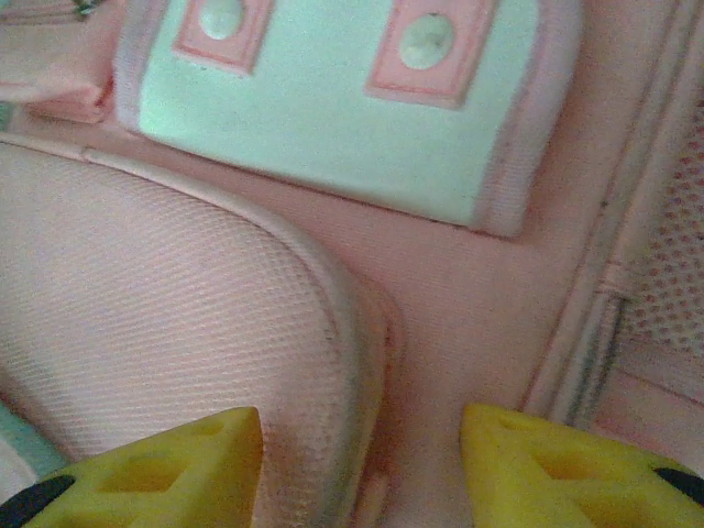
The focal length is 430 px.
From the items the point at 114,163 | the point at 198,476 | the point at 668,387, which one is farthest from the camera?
the point at 114,163

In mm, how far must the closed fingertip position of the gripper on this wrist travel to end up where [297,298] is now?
31

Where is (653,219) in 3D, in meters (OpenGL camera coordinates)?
(0.061, 0.009, -0.086)

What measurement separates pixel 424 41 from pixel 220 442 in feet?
0.297

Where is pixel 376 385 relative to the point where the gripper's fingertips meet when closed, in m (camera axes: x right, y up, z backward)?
(0.004, 0.009, -0.001)

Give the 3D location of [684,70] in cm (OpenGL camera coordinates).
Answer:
(6.5, 3.8, -8.4)

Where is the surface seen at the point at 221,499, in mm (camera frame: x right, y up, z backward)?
(-22, -38, -69)

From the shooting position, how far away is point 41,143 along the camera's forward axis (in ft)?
0.484

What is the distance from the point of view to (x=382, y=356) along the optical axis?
0.315 feet

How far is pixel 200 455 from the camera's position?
0.069 metres

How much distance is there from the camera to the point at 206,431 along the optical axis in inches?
3.13

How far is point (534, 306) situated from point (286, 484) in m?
0.065

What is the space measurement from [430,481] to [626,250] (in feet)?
0.212

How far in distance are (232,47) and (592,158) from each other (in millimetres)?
92

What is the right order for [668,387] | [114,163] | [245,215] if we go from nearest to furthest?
[668,387] → [245,215] → [114,163]

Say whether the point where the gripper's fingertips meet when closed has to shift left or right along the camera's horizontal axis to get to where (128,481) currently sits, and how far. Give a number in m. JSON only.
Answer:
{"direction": "left", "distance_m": 0.038}

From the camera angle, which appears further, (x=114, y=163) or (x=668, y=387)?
(x=114, y=163)

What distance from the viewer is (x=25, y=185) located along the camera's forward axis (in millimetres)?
149

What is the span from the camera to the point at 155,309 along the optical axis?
0.116m

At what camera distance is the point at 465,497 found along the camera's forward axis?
0.303ft

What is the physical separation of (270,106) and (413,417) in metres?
0.084

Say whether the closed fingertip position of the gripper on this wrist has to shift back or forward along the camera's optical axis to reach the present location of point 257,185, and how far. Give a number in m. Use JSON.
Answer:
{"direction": "forward", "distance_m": 0.026}

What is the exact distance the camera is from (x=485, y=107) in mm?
88

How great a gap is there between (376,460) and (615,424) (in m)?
0.053

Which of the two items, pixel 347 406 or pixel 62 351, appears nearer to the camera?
pixel 347 406

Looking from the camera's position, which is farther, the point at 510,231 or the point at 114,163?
the point at 114,163

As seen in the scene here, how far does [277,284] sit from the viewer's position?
9.9cm
